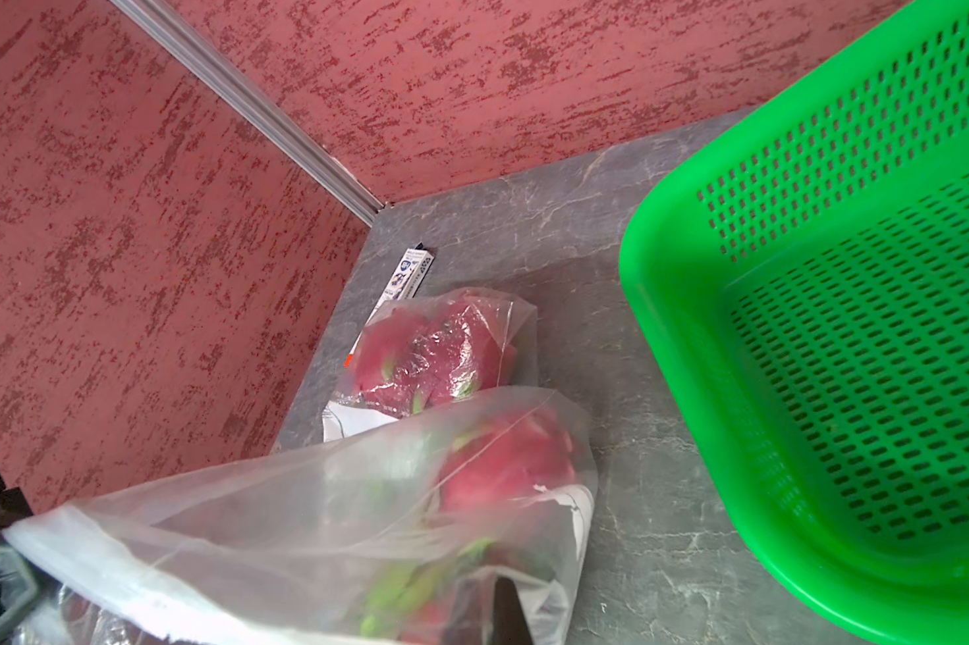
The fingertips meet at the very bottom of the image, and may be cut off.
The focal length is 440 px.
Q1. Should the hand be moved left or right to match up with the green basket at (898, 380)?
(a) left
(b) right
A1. (b)

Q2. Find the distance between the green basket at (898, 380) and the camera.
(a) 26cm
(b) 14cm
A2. (a)

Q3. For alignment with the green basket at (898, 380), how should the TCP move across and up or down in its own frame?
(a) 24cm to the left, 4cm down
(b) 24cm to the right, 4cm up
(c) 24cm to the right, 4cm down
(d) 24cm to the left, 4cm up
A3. (c)

